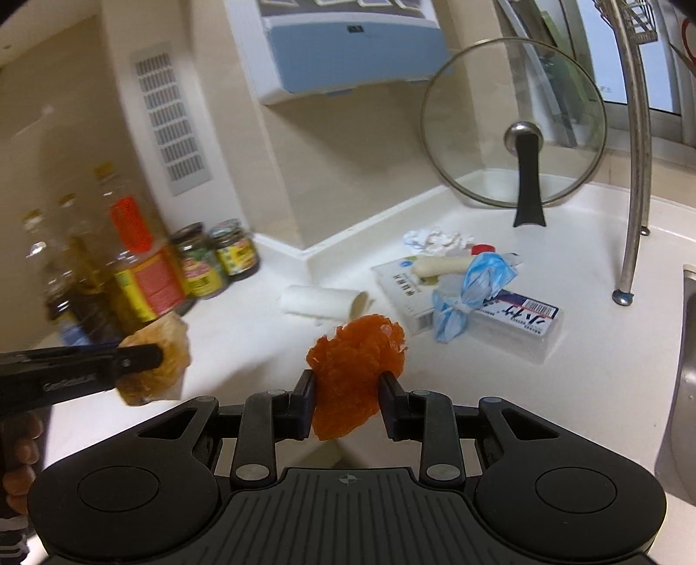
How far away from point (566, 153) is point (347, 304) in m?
0.510

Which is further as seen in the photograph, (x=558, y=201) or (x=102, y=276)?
(x=558, y=201)

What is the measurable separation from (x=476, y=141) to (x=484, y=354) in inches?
20.33

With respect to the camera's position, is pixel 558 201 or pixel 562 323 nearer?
pixel 562 323

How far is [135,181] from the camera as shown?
1.396 ft

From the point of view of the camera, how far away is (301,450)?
0.245 m

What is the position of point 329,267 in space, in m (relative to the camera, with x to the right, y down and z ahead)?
(-0.021, -0.048, 0.451)

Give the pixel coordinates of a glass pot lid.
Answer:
(515, 126)

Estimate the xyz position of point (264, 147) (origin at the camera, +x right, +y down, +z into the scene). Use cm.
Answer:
(-10.2, -19.5, 37.2)

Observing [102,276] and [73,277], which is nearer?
[73,277]

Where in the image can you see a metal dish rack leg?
(633, 173)

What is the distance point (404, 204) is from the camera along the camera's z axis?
51.1 centimetres

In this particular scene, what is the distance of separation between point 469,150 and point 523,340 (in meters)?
0.484

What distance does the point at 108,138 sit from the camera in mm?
397

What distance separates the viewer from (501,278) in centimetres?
27.2

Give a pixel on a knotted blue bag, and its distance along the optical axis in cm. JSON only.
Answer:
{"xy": [471, 288], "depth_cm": 27.5}

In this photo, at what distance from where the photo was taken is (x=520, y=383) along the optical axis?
0.794 ft

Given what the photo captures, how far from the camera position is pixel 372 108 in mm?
421

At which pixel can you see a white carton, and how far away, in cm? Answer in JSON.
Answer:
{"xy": [402, 291], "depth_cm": 35.8}

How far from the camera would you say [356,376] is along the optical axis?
0.134 m

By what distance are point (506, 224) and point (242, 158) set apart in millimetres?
443

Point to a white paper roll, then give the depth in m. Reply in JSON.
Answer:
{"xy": [322, 300], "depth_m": 0.382}

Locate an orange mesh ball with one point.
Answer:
(355, 370)
